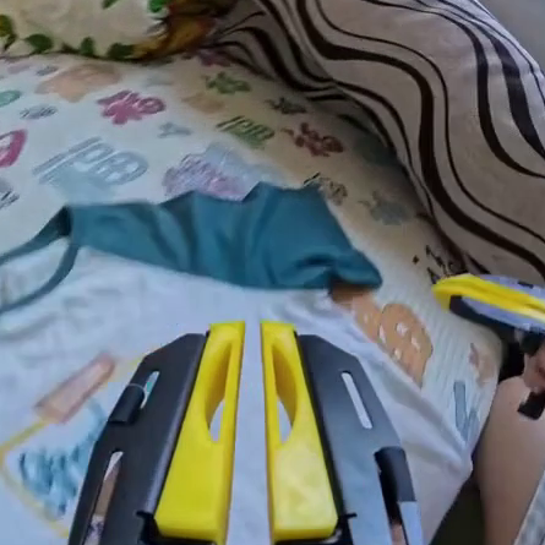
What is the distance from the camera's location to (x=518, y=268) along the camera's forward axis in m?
0.433

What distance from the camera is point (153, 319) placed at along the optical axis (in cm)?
34.6

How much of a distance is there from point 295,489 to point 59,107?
73.7 cm

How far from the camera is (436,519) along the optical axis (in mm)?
298

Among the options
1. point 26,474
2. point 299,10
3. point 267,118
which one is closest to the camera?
point 26,474

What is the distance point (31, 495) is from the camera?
21.4 cm

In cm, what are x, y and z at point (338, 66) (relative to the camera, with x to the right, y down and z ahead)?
(11.5, -35.1, 53.0)

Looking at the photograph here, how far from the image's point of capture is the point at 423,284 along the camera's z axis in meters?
0.486

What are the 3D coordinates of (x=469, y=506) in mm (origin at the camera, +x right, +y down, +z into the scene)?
(278, 308, 356)

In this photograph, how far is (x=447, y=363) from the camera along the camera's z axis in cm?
41.2

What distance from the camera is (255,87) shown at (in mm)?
752

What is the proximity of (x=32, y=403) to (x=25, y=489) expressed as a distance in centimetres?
8.2

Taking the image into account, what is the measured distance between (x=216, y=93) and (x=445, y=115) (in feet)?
1.527

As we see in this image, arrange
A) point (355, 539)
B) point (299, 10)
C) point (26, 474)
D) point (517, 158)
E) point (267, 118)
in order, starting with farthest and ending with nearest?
point (267, 118) > point (299, 10) > point (517, 158) > point (26, 474) > point (355, 539)

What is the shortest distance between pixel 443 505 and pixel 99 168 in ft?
2.100

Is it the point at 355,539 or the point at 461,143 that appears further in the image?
the point at 461,143

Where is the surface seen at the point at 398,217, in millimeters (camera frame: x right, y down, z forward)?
(218, -98, 574)

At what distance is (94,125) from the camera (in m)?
0.530

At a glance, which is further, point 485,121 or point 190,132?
point 190,132

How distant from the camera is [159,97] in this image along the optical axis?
2.066 ft

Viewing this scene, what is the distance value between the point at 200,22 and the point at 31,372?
925mm

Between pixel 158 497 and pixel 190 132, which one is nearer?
pixel 158 497

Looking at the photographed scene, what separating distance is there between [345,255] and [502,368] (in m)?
0.301
